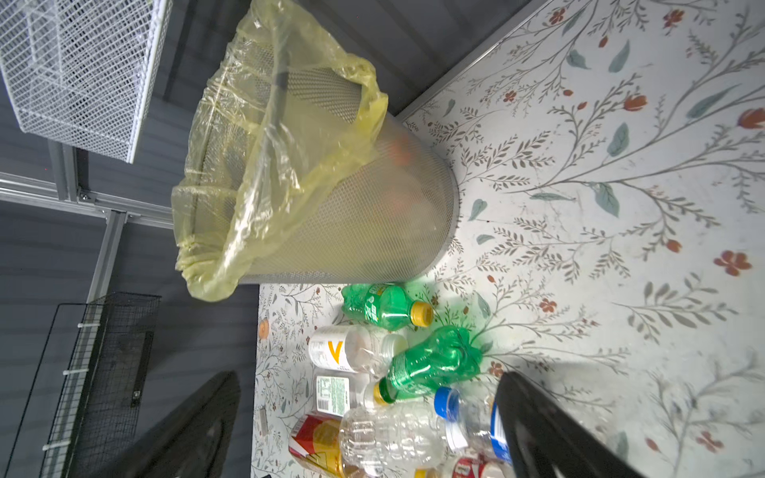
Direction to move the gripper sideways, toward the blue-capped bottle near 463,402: right.
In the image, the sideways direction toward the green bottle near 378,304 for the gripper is right.
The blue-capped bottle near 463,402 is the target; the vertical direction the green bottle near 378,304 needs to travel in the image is down.
